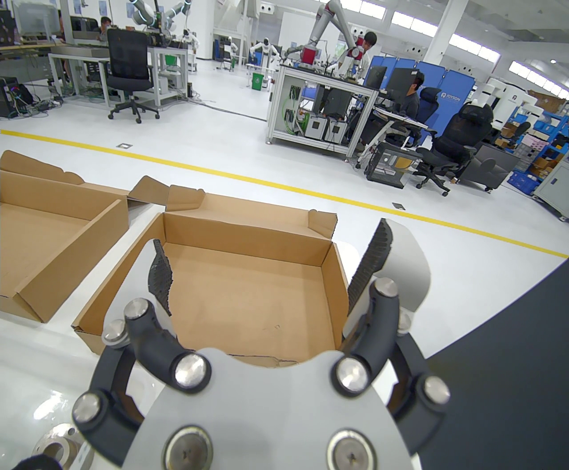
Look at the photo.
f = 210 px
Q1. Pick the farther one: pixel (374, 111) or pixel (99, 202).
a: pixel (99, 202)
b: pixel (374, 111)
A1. b

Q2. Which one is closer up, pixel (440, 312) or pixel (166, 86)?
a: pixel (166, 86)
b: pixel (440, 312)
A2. b

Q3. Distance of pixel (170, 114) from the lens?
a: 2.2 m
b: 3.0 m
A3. b

